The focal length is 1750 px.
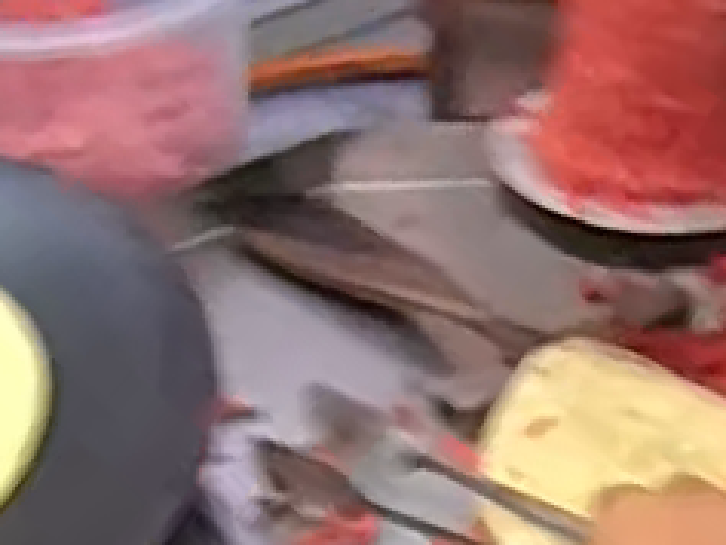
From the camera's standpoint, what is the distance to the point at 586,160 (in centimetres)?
77.5

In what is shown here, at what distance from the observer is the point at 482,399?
80.8 centimetres

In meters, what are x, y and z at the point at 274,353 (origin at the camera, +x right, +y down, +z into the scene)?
(-0.044, 0.039, 0.864)

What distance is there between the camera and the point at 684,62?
0.728 m

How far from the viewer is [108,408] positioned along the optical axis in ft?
2.047

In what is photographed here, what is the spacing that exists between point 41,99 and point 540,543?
0.401m

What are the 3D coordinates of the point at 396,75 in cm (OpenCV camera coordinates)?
(2.3, -13.5, 119.5)

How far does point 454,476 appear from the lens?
77.8 cm

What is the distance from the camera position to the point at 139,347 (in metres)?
0.643

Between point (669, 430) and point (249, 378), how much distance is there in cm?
20.2

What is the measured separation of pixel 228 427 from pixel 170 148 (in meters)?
0.193

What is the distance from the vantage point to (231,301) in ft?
2.931

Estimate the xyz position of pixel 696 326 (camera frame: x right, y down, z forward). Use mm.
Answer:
(164, 26, 869)

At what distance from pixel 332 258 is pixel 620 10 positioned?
0.798 ft

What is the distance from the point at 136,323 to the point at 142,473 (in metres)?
0.072

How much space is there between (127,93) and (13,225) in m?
0.243

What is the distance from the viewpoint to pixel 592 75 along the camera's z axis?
0.758 meters

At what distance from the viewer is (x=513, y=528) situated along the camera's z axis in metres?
0.743
